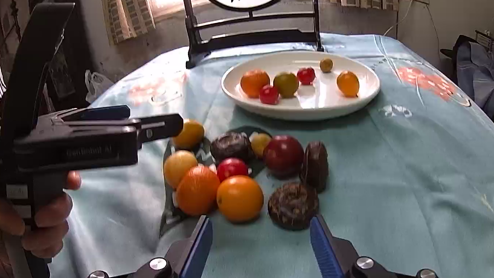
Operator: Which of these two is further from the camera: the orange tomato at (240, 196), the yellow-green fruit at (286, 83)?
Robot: Given the orange tomato at (240, 196) and the yellow-green fruit at (286, 83), the farther one from the lens is the yellow-green fruit.
